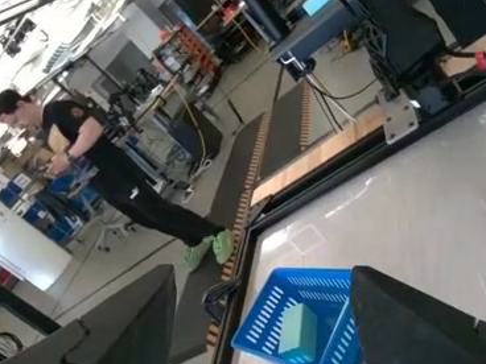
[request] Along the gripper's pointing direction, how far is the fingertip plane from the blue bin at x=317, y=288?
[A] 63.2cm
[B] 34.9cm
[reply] B
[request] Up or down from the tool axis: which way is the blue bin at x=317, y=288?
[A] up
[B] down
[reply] B
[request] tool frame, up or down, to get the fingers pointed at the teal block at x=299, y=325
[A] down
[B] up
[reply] A
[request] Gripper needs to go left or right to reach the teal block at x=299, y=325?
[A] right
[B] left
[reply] A
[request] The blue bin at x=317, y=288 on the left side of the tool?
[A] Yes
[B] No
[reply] B
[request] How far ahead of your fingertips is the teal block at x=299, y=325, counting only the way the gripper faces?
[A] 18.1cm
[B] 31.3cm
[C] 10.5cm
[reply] B
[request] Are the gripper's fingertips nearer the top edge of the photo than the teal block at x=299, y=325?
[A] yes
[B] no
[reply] A
